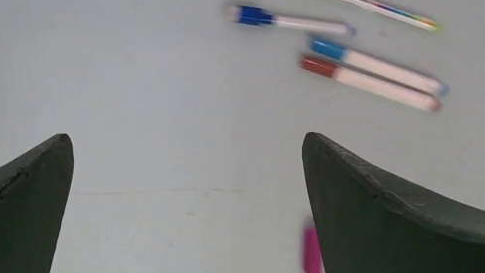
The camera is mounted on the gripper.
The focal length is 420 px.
The red cap at x=318, y=65 lies ahead of the gripper tips, along the gripper axis, by 164 millimeters.
The red cap at x=318, y=65 is positioned to the gripper's right.
